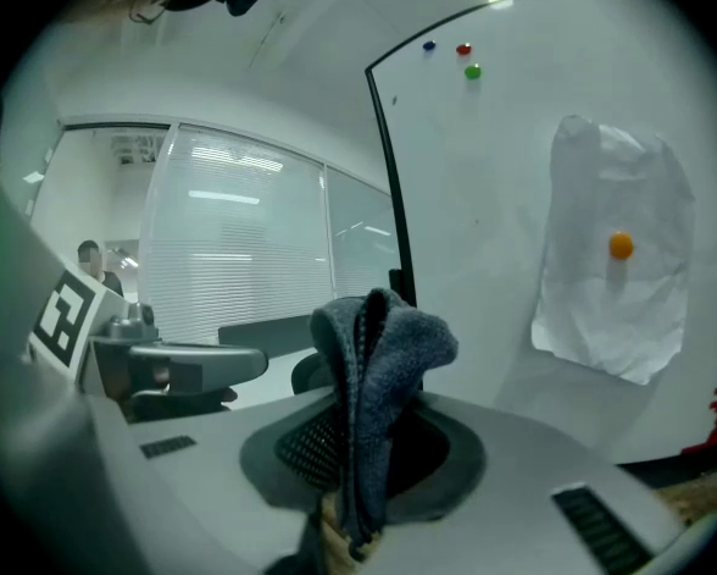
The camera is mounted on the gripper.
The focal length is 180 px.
Would pixel <507, 320> be farther from the viewpoint than the cloth at <377, 375>?
1. Yes
2. No
Answer: 1.
How far from the camera would you say pixel <342, 193> is?
1. 1.72 meters
2. 2.86 meters
3. 1.04 meters
4. 4.74 meters
Answer: 1.
How far off is pixel <467, 344> from whoever took this picture?
1. 0.14 meters
2. 0.22 meters
Answer: 2.
